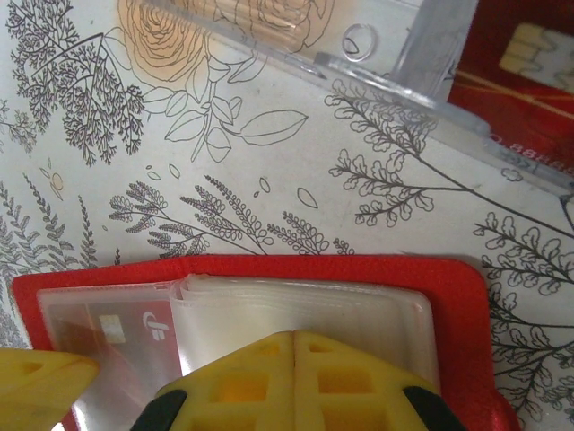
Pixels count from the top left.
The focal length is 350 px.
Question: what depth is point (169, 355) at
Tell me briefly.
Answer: Depth: 12.0cm.

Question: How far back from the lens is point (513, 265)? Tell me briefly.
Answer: Roughly 7.1cm.

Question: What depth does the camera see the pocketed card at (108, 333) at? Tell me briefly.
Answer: That's 12.8cm.

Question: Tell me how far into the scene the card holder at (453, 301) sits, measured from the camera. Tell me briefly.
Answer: That's 7.7cm.

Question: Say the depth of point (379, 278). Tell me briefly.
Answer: I'd estimate 8.5cm.

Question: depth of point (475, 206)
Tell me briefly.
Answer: About 7.2cm.

